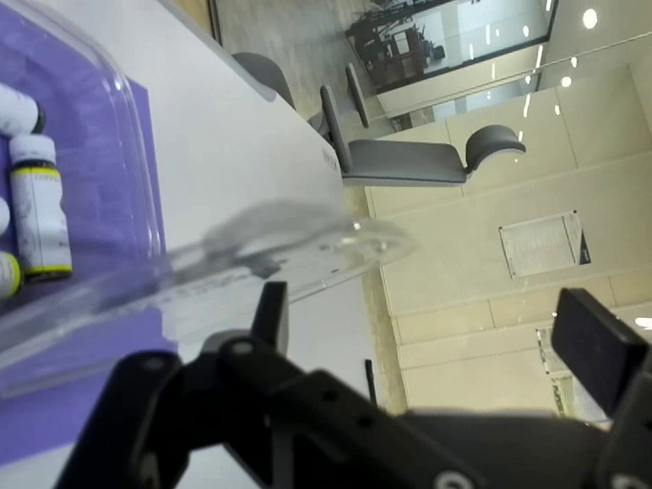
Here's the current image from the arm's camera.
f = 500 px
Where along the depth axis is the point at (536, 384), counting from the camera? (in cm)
480.9
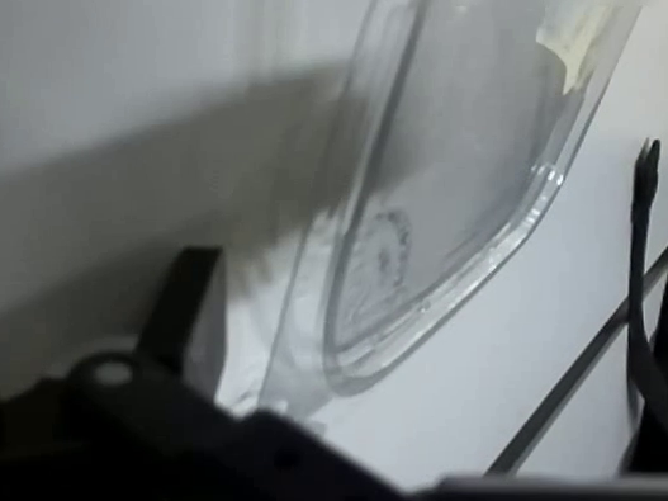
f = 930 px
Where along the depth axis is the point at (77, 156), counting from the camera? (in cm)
12.7
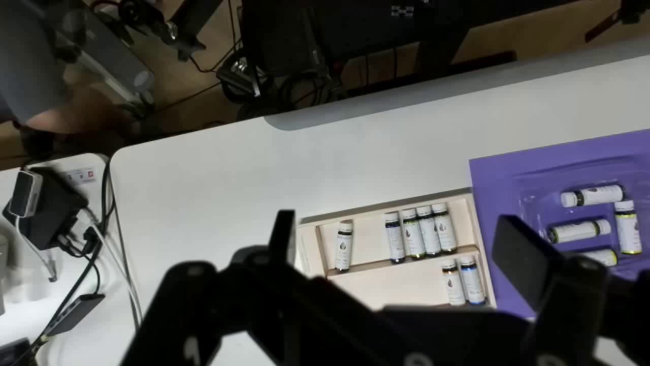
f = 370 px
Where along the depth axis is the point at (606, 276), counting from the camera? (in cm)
11.1
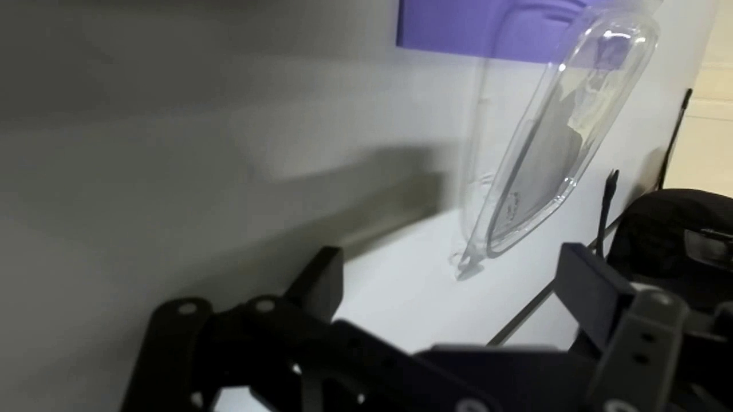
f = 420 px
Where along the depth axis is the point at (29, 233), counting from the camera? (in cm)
8.2
